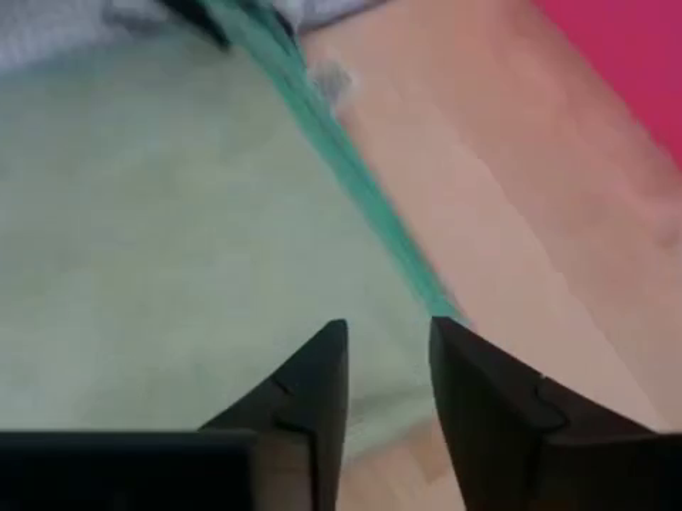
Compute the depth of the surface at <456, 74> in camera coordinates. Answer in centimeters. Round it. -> Roughly 24 centimeters from the viewpoint.
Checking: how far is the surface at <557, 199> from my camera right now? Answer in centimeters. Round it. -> Maybe 22 centimeters.
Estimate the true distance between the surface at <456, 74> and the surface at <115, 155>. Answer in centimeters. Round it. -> roughly 17 centimeters
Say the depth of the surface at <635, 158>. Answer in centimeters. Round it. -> The camera is 23 centimeters from the surface at <635, 158>.
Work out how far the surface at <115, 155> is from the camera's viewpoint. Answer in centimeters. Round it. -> It's 22 centimeters away.
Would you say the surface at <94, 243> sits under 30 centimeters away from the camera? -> Yep
